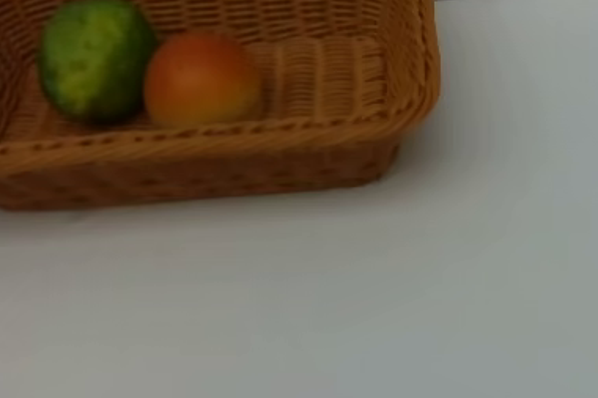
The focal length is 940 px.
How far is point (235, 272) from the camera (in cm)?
48.8
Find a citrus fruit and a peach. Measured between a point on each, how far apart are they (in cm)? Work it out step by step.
Citrus fruit: at (96, 57), depth ≈ 50.6 cm
Peach: at (202, 79), depth ≈ 50.2 cm
Offset in the image plane ≈ 5.7 cm
Depth offset = 50.6 − 50.2 = 0.4 cm
Straight-line distance = √(offset in the image plane² + depth offset²) = √(5.7² + 0.4²) = 5.7 cm
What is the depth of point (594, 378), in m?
0.424
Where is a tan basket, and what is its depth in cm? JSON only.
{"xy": [328, 153], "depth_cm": 48.7}
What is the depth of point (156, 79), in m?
0.507
